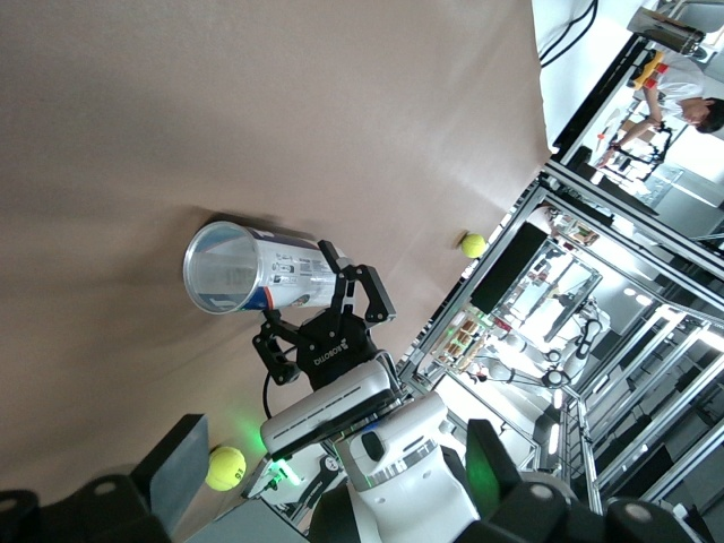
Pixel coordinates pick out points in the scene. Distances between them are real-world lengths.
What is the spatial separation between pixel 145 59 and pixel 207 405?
0.46m

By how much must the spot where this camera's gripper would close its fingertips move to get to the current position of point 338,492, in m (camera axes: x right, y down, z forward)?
(-0.012, 0.121, 0.206)

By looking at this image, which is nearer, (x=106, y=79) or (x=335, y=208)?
(x=106, y=79)

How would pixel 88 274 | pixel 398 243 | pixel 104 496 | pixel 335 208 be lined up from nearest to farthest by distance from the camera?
pixel 104 496 → pixel 88 274 → pixel 335 208 → pixel 398 243

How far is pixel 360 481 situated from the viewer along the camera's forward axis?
0.33 metres

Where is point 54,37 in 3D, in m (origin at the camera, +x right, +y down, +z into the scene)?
(-0.147, -0.113, 0.206)

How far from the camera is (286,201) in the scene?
443 mm

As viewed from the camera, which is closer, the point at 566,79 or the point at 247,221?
the point at 247,221

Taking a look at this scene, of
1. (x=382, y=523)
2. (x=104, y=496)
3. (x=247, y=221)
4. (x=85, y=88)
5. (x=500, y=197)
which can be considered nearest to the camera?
(x=104, y=496)

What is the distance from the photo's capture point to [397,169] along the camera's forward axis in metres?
0.60

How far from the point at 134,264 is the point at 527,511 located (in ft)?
1.05

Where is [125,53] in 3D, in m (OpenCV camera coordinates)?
(-0.130, -0.120, 0.235)

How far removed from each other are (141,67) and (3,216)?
11.2 cm

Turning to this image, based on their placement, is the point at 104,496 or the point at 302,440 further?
the point at 302,440

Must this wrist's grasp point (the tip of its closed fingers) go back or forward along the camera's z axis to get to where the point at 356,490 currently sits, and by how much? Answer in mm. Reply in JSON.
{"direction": "forward", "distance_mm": 174}

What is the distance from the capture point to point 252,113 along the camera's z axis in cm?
33.3

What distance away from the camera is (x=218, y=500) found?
0.90 metres

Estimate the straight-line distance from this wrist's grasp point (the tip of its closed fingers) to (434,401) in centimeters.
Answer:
19.4

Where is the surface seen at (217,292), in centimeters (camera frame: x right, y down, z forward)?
(-12.7, 1.4, 37.5)

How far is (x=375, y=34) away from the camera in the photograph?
38.8cm

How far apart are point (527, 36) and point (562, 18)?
137 mm

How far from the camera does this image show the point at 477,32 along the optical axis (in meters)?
0.54

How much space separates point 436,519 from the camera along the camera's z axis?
0.32 m

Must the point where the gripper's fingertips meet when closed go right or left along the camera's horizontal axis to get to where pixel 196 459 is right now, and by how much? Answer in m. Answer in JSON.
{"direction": "left", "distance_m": 0.045}

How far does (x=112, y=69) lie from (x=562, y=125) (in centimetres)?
140.4

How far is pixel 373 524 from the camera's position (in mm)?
341

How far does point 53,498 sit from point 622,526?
21.11 inches
